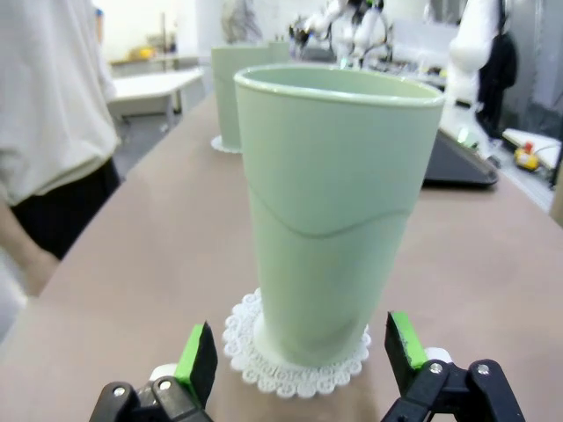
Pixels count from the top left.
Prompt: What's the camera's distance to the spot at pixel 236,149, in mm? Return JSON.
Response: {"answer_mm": 482}

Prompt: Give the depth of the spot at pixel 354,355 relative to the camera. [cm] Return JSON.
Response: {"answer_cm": 18.9}

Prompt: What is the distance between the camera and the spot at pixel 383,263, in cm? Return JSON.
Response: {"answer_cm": 13.7}

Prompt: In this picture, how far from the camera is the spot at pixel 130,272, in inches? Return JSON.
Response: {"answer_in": 9.8}

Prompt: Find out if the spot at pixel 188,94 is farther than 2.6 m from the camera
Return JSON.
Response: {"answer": true}

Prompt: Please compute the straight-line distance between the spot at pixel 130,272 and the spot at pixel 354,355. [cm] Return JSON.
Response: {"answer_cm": 18.9}

